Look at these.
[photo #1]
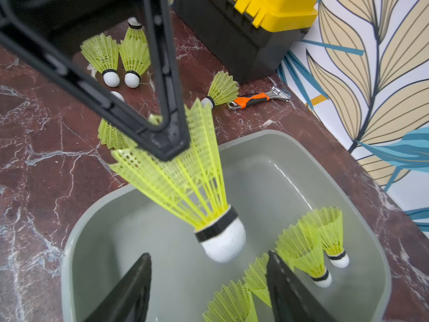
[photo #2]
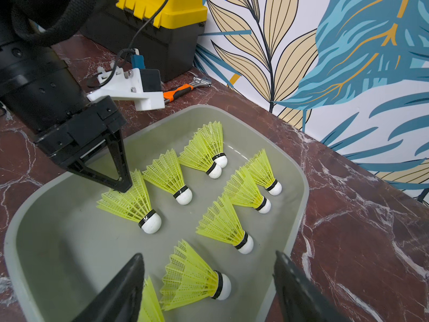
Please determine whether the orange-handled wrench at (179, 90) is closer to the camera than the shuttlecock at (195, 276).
no
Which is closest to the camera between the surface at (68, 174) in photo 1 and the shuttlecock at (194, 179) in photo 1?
the shuttlecock at (194, 179) in photo 1
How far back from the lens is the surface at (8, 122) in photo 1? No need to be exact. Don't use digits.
twenty-five centimetres
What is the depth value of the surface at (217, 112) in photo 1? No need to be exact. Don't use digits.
thirty-nine centimetres
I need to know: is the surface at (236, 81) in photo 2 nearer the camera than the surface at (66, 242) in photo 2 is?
no
